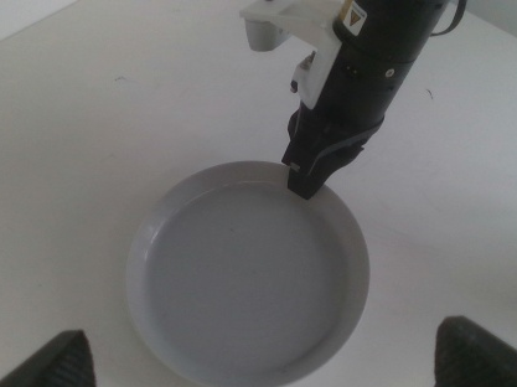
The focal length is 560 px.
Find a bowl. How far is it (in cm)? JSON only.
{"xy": [244, 273], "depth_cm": 47.2}
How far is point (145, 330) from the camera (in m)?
0.418
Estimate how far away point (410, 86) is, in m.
0.632
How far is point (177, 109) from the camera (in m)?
0.617
